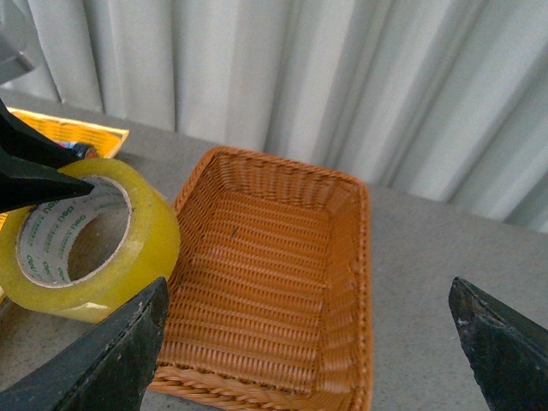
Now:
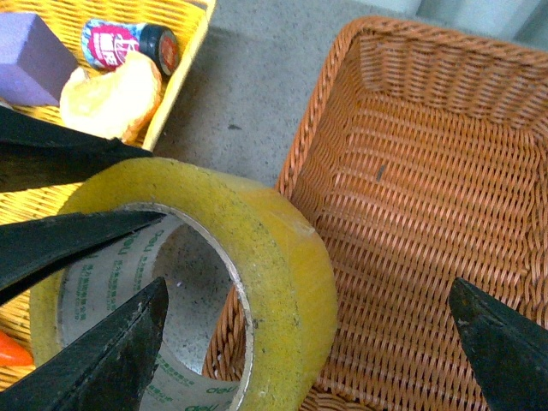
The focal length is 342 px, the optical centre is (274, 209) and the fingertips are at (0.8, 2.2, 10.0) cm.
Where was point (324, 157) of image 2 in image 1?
[194, 219]
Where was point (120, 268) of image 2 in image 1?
[56, 230]
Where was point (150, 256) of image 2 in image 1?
[73, 233]
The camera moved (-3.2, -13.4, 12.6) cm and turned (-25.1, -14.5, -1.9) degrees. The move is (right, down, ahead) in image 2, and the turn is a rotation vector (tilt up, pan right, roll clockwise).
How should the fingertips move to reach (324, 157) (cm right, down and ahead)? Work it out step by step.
In image 1: (194, 219)
Lens distortion: small
Corrected for the turn = (194, 219) rotated by (25.1, 14.5, 1.9) degrees = (283, 61)
Disparity in y = 61 - 157 = -96 px
Pixels from centre = 61 - 209 = -148 px
Depth = (focal length * move down - pixels from centre * move ahead) / disparity = (342 * (-13.4) - (-148) * 12.6) / (-96) = (-4582.8 - (-1864.8)) / (-96) = -2718 / (-96) = 28.3 cm
Right of the camera = (x - centre x) * depth / focal length = (324 - 274) * 28.3 / 342 = 4.1 cm
Down from the camera = (y - centre y) * depth / focal length = (157 - 209) * 28.3 / 342 = -4.3 cm
Offset = (right, down, depth) - fingertips = (4.1, -4.3, 28.3) - (0.8, 2.2, 10.0) = (3.3, -6.5, 18.3) cm
Between the fingers? no
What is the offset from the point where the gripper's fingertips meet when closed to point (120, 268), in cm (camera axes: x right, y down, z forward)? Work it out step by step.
In image 1: (56, 230)
Lens distortion: small
Corrected for the turn = (56, 230) rotated by (25.1, 14.5, 1.9) degrees = (155, 74)
Disparity in y = 74 - 268 = -194 px
Pixels from centre = 74 - 209 = -135 px
Depth = (focal length * move down - pixels from centre * move ahead) / disparity = (342 * (-13.4) - (-135) * 12.6) / (-194) = (-4582.8 - (-1701)) / (-194) = -2881.8 / (-194) = 14.9 cm
Right of the camera = (x - centre x) * depth / focal length = (120 - 274) * 14.9 / 342 = -6.7 cm
Down from the camera = (y - centre y) * depth / focal length = (268 - 209) * 14.9 / 342 = 2.6 cm
Offset = (right, down, depth) - fingertips = (-6.7, 2.6, 14.9) - (0.8, 2.2, 10.0) = (-7.5, 0.4, 4.9) cm
Between the fingers? no
